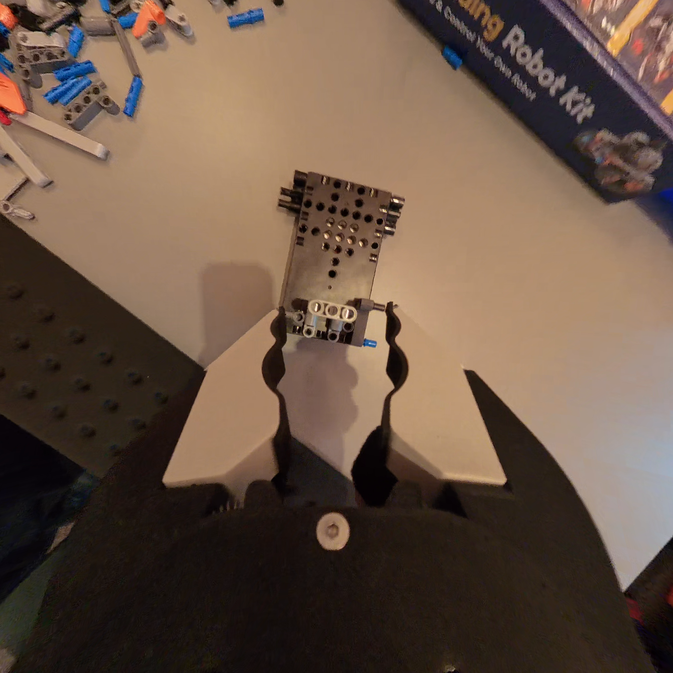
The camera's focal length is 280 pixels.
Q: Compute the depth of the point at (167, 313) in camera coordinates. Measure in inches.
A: 8.0 in.
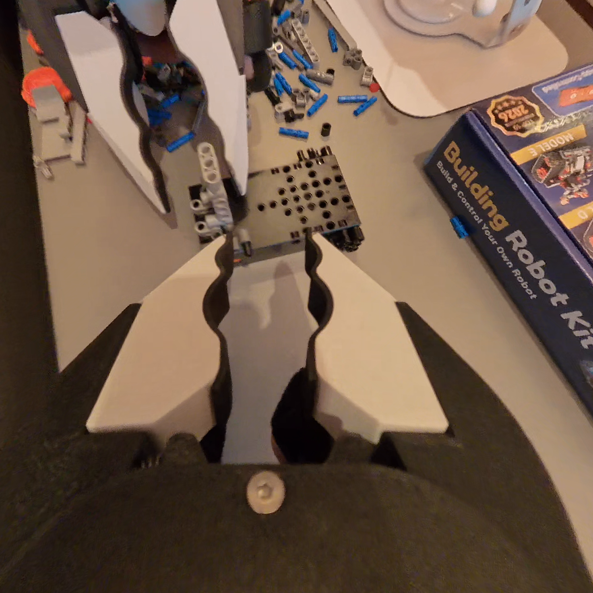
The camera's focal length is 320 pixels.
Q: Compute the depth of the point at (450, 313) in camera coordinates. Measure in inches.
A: 8.9 in.
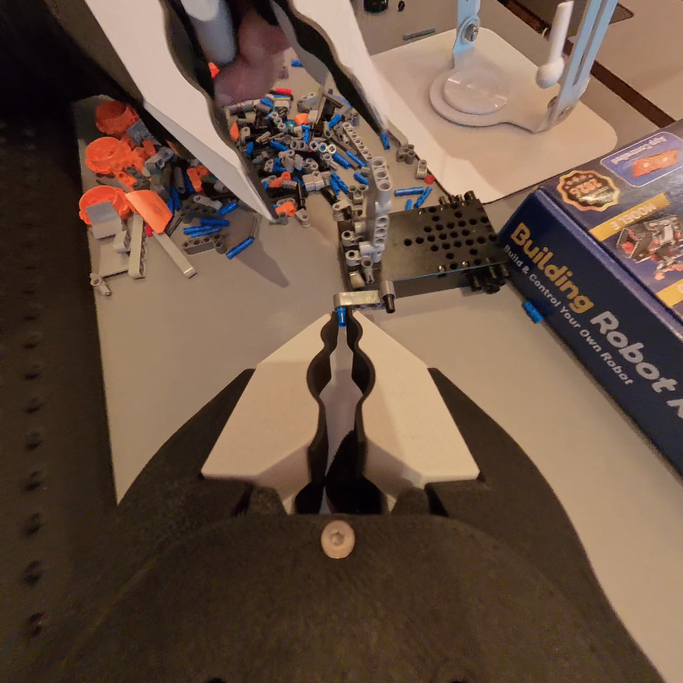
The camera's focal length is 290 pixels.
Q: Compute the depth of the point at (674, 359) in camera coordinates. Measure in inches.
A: 5.3 in.
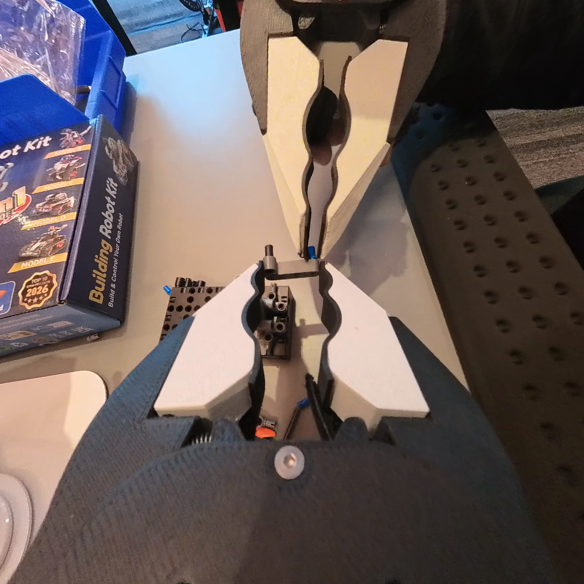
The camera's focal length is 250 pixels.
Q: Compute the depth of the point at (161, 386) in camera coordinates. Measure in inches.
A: 2.7 in.
